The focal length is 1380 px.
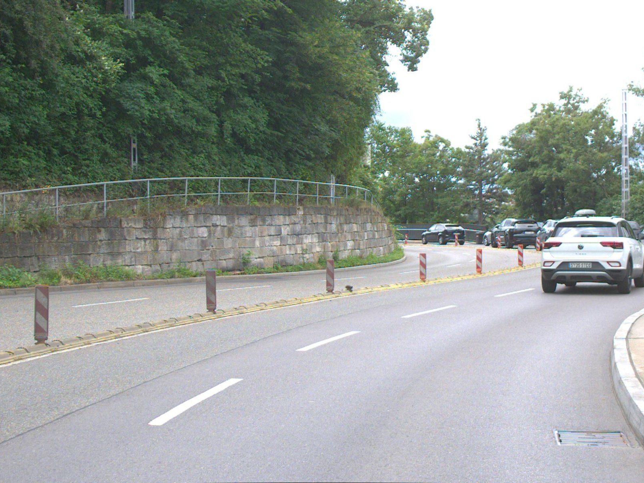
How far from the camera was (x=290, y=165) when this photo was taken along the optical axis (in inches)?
1807

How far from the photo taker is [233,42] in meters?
41.0

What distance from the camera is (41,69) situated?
3207cm

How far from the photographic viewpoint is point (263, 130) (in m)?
43.0

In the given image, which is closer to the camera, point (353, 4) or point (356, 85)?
point (353, 4)

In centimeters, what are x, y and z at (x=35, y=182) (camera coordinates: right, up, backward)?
(-673, 138, -3234)

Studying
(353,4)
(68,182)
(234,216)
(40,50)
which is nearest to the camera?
(40,50)

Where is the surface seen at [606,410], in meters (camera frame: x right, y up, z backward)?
(2.37, -1.40, -11.50)

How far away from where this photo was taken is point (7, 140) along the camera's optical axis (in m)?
32.0

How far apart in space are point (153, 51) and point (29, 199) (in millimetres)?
6361

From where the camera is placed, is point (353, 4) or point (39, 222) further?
point (353, 4)

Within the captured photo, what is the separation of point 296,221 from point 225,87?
4.66 m

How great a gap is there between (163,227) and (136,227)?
1.25m

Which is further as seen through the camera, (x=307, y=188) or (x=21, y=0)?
(x=307, y=188)

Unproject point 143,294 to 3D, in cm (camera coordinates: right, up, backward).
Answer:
(-365, -107, -2817)

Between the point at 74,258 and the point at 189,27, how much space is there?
9.98 m

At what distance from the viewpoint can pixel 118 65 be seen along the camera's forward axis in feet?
113

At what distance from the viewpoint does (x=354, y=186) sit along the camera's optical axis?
56356 millimetres

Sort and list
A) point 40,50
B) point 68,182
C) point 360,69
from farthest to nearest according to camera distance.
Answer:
point 360,69 > point 68,182 > point 40,50

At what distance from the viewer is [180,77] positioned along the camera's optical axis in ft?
127

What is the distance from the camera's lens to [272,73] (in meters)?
43.8

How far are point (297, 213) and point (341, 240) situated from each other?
4.31 meters

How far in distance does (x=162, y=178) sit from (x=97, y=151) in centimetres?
327
